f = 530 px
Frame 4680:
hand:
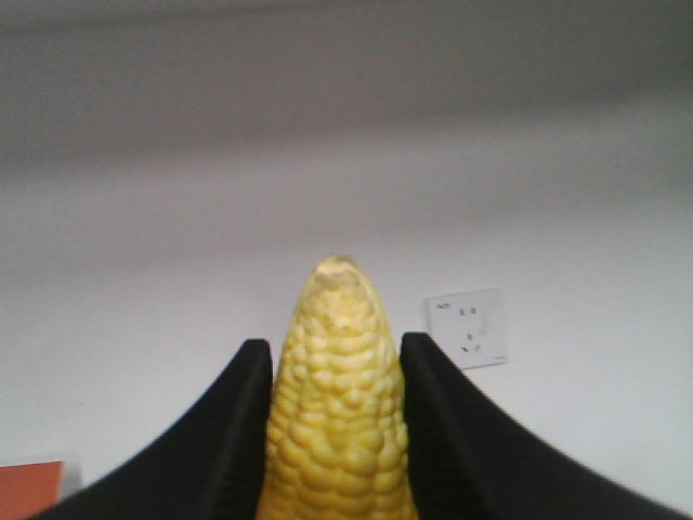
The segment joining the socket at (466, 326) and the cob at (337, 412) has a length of 21.6 in.
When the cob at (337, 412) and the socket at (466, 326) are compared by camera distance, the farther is the socket.
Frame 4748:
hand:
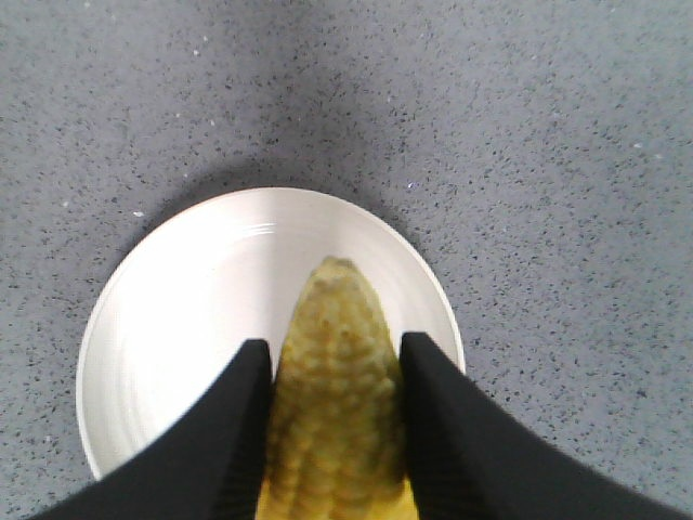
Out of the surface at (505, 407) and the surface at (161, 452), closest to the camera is the surface at (161, 452).
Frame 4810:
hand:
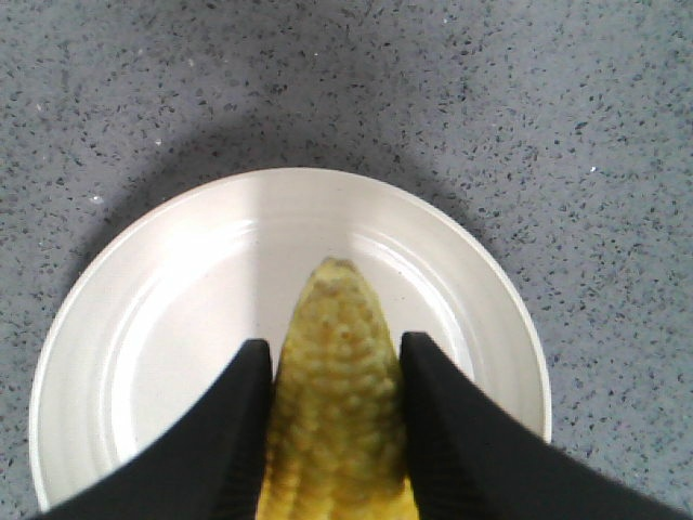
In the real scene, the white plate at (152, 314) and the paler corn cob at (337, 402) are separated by 5.6 in, point to point.
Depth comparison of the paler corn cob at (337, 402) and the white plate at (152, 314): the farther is the white plate.
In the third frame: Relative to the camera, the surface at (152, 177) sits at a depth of 8.9 in.
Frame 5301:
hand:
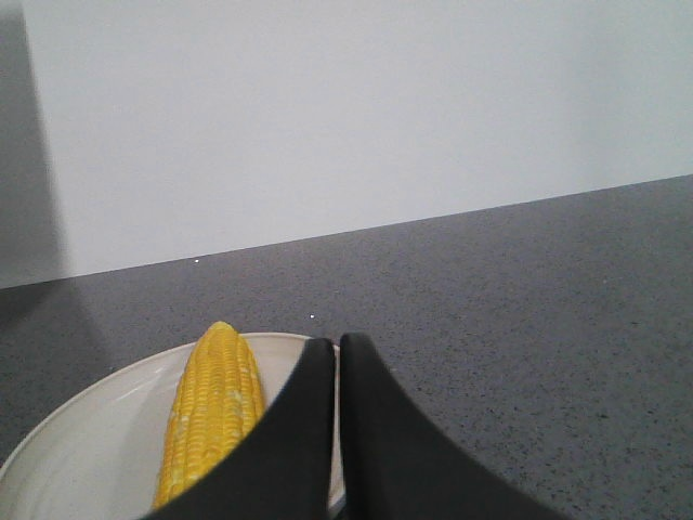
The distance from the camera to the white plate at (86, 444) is 11.9 in.
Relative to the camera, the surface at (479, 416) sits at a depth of 11.3 in.
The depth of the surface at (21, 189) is 24.4 in.
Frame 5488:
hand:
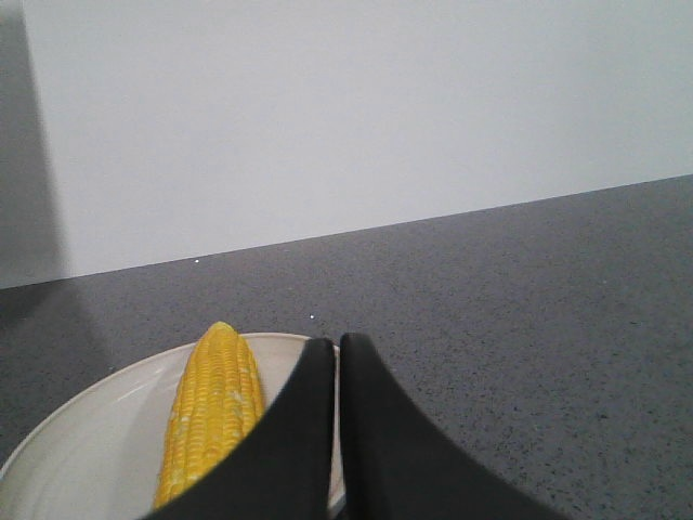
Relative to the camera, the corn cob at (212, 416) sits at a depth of 9.7 in.
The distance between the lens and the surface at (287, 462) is 2.8 in.
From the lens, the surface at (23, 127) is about 23.7 in away.
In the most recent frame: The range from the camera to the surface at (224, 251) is 25.7 in.
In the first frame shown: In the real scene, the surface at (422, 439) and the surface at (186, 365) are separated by 22.4 in, point to point.
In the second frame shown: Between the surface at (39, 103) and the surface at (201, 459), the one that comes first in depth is the surface at (201, 459).
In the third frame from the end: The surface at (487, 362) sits 8.6 in from the camera.
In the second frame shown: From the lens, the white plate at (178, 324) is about 11.6 in away.
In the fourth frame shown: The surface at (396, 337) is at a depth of 14.8 in.
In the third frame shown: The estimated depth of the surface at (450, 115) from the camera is 9.1 in.
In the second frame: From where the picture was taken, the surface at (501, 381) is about 12.1 in away.
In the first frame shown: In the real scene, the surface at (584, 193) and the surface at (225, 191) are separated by 16.4 in, point to point.
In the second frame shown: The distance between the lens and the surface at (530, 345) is 12.2 in.
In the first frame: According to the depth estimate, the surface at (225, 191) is 23.6 in from the camera.
